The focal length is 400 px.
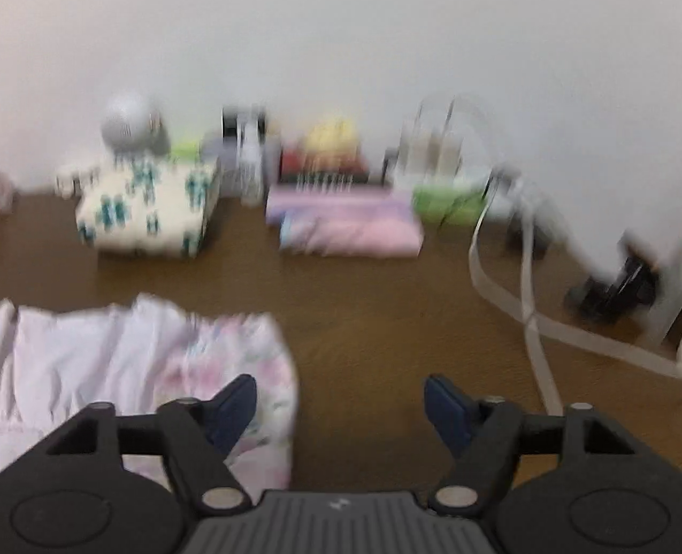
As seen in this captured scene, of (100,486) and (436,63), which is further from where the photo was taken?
(436,63)

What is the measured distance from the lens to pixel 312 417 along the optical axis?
0.185m

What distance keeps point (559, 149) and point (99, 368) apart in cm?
51.1

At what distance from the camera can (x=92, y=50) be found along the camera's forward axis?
326 mm

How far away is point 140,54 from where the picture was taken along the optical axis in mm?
341

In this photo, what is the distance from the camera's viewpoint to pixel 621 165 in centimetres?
43.9

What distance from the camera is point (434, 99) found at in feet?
1.307

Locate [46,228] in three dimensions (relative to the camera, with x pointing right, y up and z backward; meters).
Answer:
(-0.291, 0.051, -0.315)

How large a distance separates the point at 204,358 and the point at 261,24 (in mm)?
330

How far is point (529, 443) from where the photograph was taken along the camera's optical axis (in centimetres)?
7.8

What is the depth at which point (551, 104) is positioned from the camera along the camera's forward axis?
40.1 cm

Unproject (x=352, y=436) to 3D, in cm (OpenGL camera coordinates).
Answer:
(0.5, -7.4, -17.7)

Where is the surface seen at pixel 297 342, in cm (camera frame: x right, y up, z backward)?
(-2.5, -3.7, -22.2)

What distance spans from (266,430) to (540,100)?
17.77 inches

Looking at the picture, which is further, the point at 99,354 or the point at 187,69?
the point at 187,69

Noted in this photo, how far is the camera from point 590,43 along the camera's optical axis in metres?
0.352

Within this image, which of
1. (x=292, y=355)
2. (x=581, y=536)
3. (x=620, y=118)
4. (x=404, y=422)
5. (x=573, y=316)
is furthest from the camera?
(x=620, y=118)

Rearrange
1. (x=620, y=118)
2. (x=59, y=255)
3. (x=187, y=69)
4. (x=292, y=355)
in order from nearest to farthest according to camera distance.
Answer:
1. (x=292, y=355)
2. (x=59, y=255)
3. (x=187, y=69)
4. (x=620, y=118)

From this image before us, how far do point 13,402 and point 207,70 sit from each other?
35.1cm

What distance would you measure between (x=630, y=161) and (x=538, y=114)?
0.576 ft

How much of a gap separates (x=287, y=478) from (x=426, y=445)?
0.066 meters

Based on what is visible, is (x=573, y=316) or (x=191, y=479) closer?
(x=191, y=479)

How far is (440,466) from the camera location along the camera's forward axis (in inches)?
6.46
